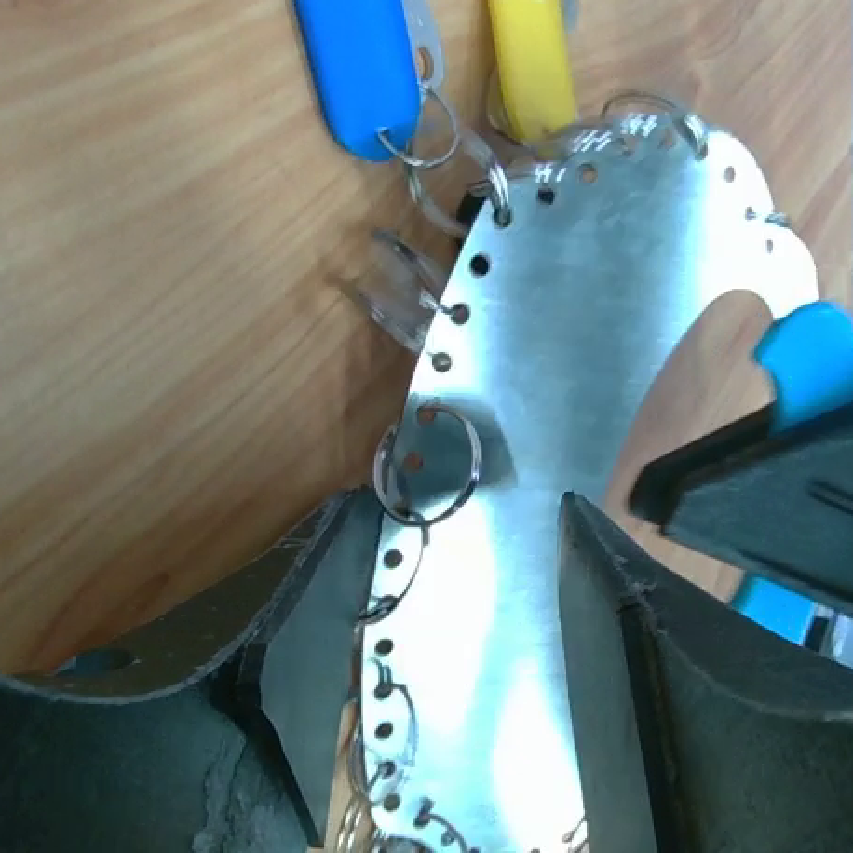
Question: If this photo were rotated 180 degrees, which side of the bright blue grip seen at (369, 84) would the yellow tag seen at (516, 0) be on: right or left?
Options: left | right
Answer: left

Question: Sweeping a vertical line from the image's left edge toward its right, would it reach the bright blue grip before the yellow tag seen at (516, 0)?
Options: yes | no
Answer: yes

